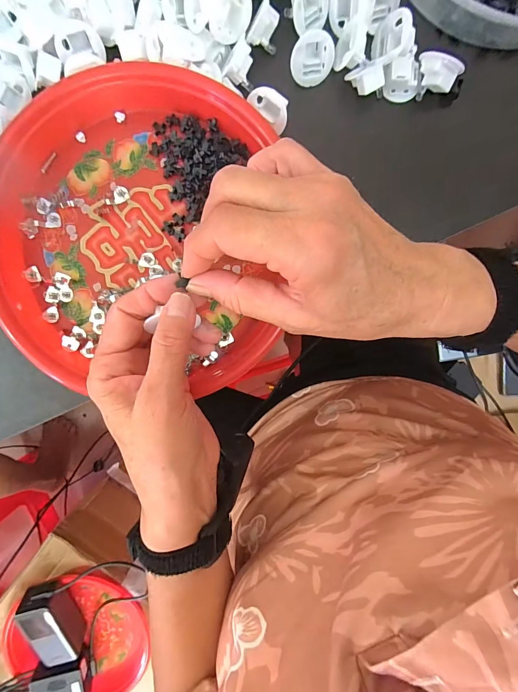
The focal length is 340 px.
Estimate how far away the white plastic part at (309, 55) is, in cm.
25.4
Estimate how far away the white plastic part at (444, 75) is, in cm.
25.1
